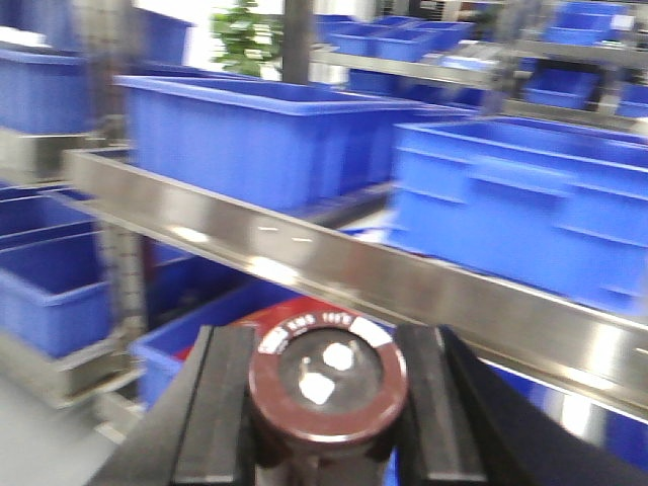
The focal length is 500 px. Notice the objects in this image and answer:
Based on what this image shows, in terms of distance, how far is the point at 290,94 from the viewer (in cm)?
103.0

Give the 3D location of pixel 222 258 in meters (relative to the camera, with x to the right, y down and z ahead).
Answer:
(-0.154, 0.046, 0.757)

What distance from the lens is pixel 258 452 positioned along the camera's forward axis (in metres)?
0.10

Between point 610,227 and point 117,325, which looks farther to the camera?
point 117,325

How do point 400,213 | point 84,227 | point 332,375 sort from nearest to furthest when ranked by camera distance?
point 332,375 → point 400,213 → point 84,227

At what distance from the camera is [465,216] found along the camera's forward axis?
1.985 feet

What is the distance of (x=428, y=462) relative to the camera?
82 mm

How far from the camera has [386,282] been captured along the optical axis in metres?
0.64

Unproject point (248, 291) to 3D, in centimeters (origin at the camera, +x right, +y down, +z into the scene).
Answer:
(-22.3, 18.6, 147.5)

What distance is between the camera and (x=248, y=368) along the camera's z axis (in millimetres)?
98

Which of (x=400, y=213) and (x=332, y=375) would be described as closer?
(x=332, y=375)

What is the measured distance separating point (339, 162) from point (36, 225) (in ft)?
5.51

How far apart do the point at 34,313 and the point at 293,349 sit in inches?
57.08

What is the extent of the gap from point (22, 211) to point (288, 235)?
1.73 m

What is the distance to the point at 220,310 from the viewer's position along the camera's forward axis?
1350 mm

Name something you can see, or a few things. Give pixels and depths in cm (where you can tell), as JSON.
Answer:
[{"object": "blue bin", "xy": [191, 339]}, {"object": "cylindrical capacitor", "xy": [328, 376], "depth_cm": 9.9}]

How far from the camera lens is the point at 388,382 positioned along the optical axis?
9.7 cm

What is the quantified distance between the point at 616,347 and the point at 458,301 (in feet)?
0.54
